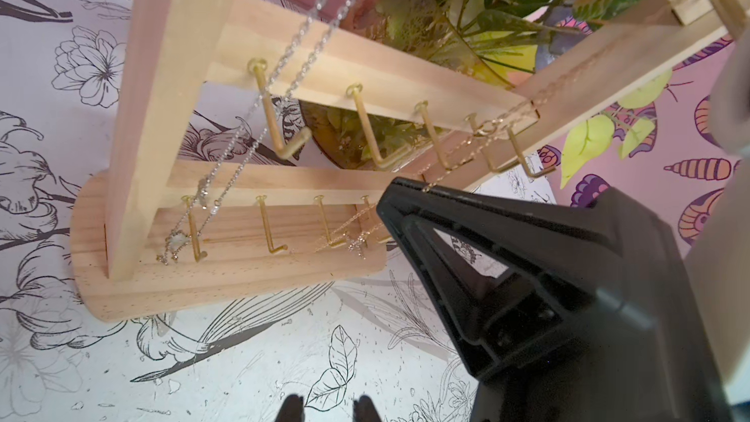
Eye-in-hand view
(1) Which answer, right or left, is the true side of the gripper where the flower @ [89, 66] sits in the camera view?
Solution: left
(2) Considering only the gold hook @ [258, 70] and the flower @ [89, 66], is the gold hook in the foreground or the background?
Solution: the foreground
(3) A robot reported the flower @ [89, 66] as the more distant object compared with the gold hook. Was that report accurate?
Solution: yes
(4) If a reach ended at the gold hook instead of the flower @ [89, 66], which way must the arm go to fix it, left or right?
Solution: left
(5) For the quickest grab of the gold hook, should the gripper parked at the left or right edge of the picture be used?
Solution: left
